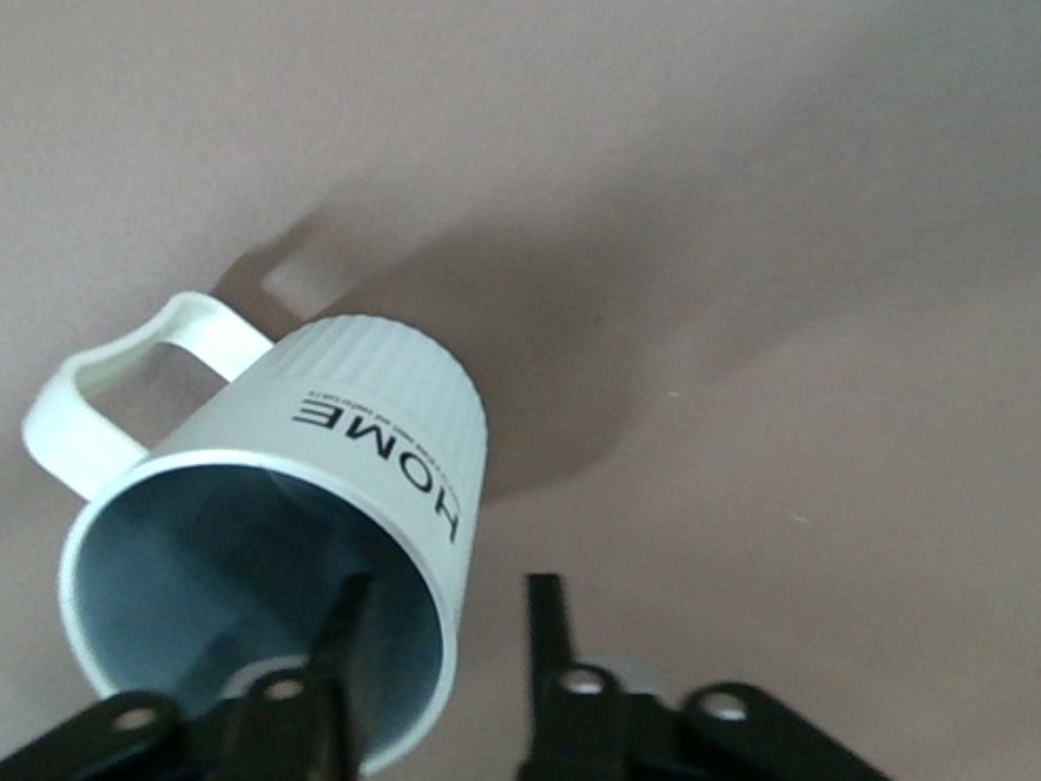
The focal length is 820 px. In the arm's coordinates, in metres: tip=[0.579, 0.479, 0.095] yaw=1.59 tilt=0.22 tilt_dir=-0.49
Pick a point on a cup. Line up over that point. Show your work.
Cup: pixel (330, 467)
Where the gripper would land: (454, 615)
Error right in the picture ≈ -0.021 m
Error up in the picture ≈ 0.034 m
Picture right, in the arm's axes = (cos(yaw), sin(yaw)) = (cos(1.59), sin(1.59)) = (-0.019, 1.000)
Picture up, in the arm's axes = (-sin(yaw), cos(yaw)) = (-1.000, -0.019)
Move = error right * picture right + error up * picture up = -0.021 * (-0.019, 1.000) + 0.034 * (-1.000, -0.019) = (-0.034, -0.022) m
Target = tip + move = (0.579, 0.479) + (-0.034, -0.022) = (0.545, 0.457) m
Length of the move = sqrt((-0.034)^2 + (-0.022)^2) = 0.040 m
Already lined up (within 0.02 m)? 0.040 >= 0.02, so no
